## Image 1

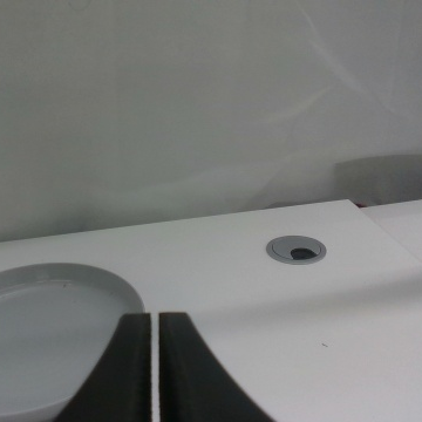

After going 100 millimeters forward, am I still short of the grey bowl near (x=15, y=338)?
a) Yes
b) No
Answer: a
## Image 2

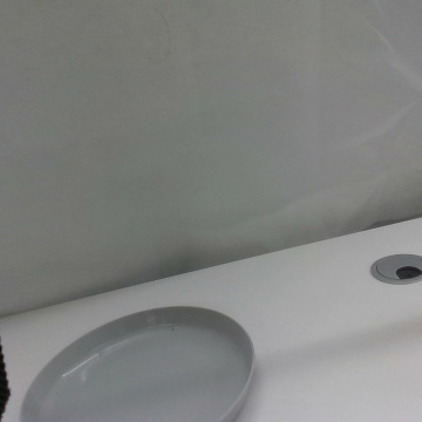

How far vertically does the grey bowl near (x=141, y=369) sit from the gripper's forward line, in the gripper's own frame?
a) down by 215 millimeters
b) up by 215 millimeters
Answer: a
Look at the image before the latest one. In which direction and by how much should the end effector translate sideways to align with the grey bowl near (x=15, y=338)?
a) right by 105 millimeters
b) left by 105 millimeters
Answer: b
